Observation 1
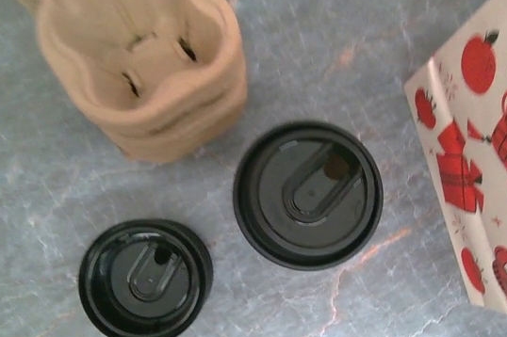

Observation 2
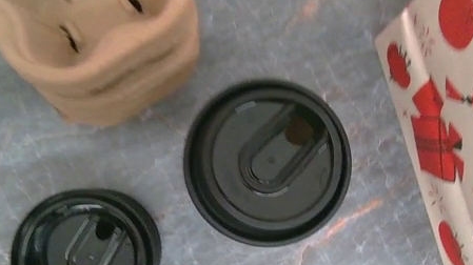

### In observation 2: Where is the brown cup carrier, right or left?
Left

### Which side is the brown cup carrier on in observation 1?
Left

